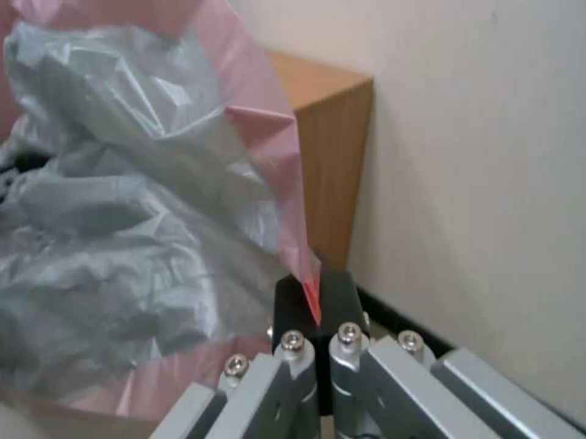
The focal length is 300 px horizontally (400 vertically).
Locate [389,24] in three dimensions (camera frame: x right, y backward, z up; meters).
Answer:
(0.183, -0.561, 0.283)

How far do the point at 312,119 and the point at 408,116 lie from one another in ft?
0.82

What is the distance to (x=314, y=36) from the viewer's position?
65.7cm

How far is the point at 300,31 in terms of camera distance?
67.2cm

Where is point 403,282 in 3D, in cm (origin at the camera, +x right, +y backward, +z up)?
(26.2, -70.5, -10.7)

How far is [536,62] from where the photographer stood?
454mm

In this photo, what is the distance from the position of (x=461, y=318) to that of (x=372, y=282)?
0.677 feet

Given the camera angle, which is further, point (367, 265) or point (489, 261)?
point (367, 265)

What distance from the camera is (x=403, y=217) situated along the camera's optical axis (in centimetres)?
65.8

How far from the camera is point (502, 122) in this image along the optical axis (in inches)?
19.76

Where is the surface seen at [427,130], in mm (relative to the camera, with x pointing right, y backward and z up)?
(261, -576, 135)

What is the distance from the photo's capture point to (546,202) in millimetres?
498

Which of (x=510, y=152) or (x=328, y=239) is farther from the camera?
(x=328, y=239)

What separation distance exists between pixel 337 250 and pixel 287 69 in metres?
0.32

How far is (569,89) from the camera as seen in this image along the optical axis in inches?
17.37

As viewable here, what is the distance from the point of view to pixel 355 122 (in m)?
0.58

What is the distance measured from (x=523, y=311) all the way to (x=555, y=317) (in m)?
0.05

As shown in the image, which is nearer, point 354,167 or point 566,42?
point 566,42

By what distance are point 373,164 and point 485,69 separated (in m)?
0.24

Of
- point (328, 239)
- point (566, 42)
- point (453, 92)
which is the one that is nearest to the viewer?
point (566, 42)

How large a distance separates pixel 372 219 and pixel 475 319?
0.885 feet

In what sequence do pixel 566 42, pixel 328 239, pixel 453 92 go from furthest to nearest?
1. pixel 328 239
2. pixel 453 92
3. pixel 566 42

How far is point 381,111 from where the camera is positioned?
0.62m
